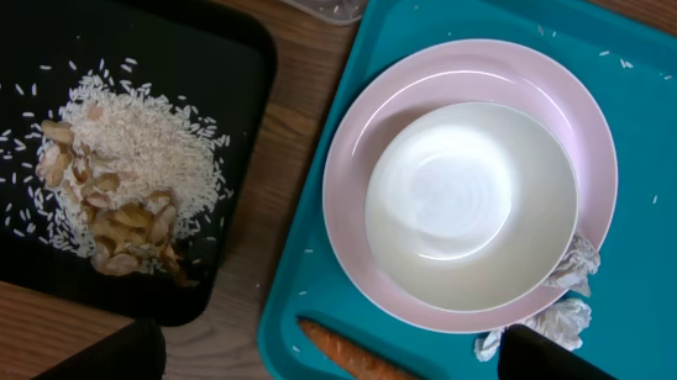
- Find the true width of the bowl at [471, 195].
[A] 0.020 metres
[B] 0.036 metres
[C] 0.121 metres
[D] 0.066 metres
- [C] 0.121 metres
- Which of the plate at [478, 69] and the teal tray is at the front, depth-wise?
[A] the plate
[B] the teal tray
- [A] the plate
